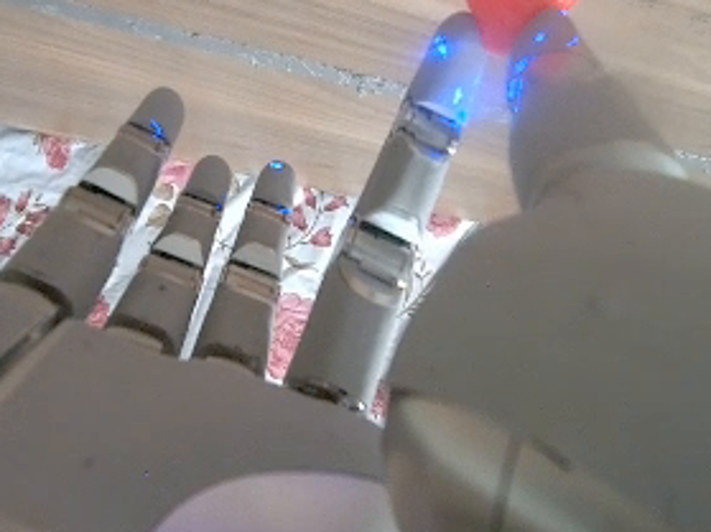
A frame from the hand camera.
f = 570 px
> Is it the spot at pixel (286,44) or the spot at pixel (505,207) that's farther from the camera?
I think the spot at pixel (505,207).
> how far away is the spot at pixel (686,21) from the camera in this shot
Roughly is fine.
Estimated at 232 mm.
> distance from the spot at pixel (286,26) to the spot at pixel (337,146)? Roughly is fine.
Straight line: 168 mm.
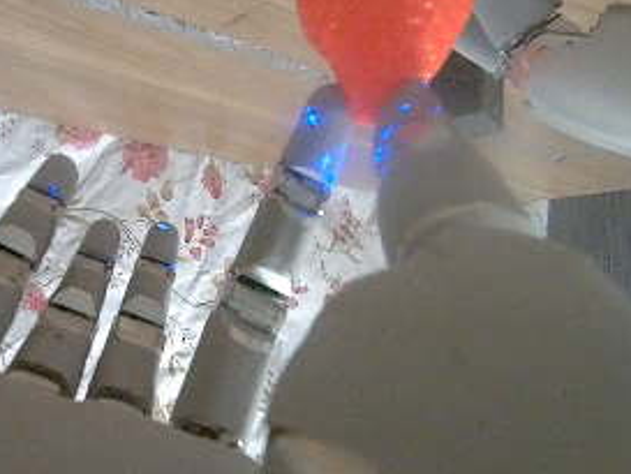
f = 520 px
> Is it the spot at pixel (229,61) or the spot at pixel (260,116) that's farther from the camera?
I think the spot at pixel (260,116).
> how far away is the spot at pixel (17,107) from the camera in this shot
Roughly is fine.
Estimated at 483 mm.
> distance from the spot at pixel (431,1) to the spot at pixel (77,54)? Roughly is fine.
Straight line: 343 mm.
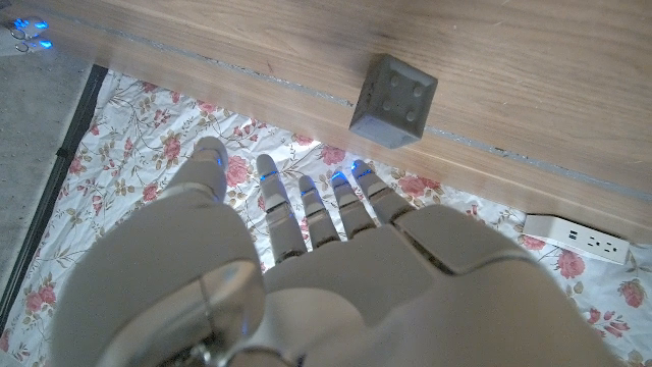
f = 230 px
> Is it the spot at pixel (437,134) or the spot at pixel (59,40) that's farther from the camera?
I think the spot at pixel (59,40).
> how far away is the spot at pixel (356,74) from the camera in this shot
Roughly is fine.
Estimated at 242 mm.
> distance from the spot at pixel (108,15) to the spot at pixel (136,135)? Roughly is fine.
Straight line: 413 mm.
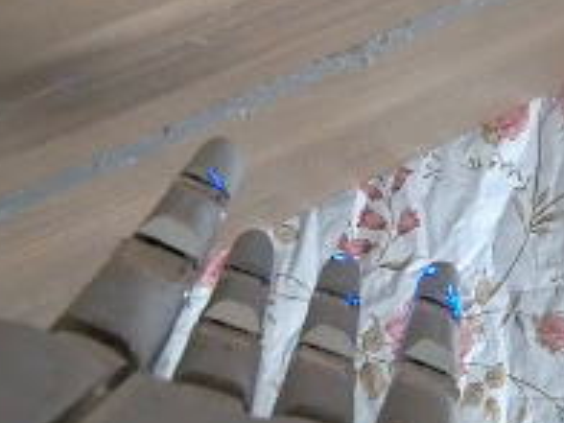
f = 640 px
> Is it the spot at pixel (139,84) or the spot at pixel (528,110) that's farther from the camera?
I think the spot at pixel (528,110).
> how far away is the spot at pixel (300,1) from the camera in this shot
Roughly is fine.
Estimated at 232 mm.
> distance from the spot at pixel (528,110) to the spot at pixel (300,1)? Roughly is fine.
Straight line: 405 mm.
